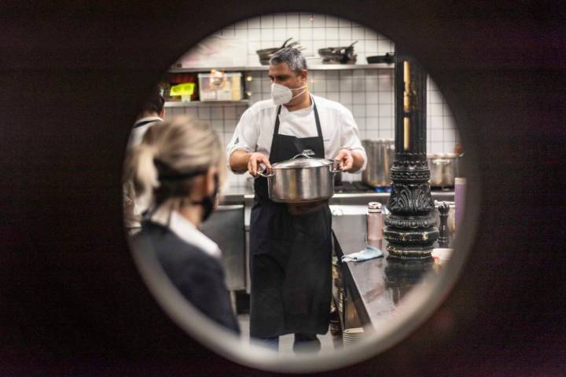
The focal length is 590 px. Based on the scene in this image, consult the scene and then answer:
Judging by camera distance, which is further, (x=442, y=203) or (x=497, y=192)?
(x=442, y=203)

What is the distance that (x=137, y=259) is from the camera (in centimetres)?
63

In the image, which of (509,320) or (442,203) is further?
(442,203)

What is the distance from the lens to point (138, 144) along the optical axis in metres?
0.65

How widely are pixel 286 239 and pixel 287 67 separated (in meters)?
0.69

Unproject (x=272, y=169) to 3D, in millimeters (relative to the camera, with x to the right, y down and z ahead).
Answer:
(-39, -70, 2145)

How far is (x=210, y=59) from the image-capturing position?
3881 mm

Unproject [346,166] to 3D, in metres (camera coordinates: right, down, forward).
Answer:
(0.24, -0.09, 2.29)

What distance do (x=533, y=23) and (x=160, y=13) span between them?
381 millimetres

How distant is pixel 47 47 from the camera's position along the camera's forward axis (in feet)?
2.00

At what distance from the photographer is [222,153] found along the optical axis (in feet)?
2.27

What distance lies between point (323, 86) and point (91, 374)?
3.61 metres

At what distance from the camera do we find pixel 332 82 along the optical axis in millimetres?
4141

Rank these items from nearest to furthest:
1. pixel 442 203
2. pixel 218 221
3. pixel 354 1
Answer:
pixel 354 1, pixel 442 203, pixel 218 221

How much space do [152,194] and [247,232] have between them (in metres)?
3.00

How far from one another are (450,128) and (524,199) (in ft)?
12.1

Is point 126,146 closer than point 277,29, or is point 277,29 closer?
point 126,146

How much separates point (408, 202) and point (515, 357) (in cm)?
105

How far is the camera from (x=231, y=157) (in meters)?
2.35

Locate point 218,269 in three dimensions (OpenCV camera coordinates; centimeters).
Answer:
(-8, 10, 72)

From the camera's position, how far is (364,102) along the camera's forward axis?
4.16 meters

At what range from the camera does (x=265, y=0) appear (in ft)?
1.94

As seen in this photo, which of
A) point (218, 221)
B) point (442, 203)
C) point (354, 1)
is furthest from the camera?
point (218, 221)
